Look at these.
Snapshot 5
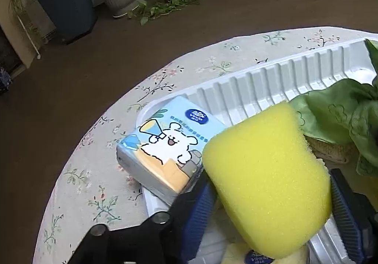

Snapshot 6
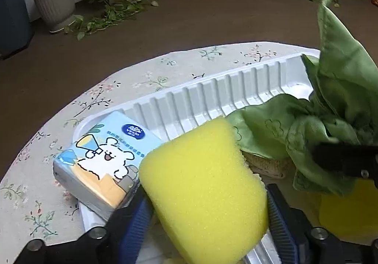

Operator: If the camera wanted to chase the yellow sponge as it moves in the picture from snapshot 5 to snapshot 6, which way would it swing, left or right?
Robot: left
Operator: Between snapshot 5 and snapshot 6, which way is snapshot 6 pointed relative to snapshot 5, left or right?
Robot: right
